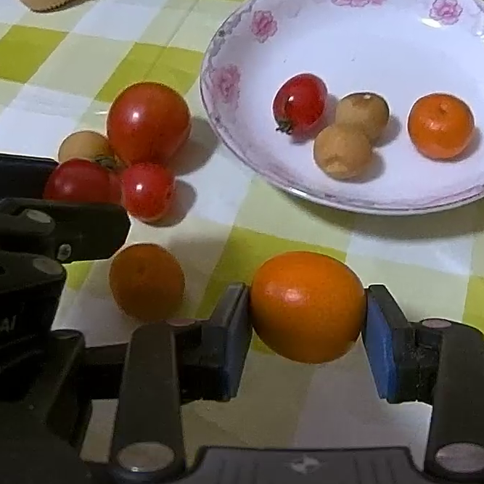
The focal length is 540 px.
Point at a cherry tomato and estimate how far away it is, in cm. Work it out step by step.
Location: (148, 190)
Edge pixels: (146, 163), (146, 223)
Apparent size = 223 − 163 = 60 px
Real size ≈ 2.8 cm
Depth = focal length × real size ÷ apparent size = 540 × 2.8 ÷ 60 = 25.2 cm
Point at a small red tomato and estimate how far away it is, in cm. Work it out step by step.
Location: (299, 103)
Edge pixels: (285, 132), (319, 77)
Apparent size = √((319 − 285)² + (132 − 77)²) = 65 px
Real size ≈ 3.3 cm
Depth = focal length × real size ÷ apparent size = 540 × 3.3 ÷ 65 = 27.4 cm
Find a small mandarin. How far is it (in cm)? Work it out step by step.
Location: (440, 125)
Edge pixels: (405, 127), (475, 127)
Apparent size = 475 − 405 = 70 px
Real size ≈ 3.5 cm
Depth = focal length × real size ÷ apparent size = 540 × 3.5 ÷ 70 = 27.0 cm
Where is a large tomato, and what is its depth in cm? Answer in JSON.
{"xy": [146, 121], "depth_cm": 25.0}
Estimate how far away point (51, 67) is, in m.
0.327
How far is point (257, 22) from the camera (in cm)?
31.0
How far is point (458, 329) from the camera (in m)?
0.098
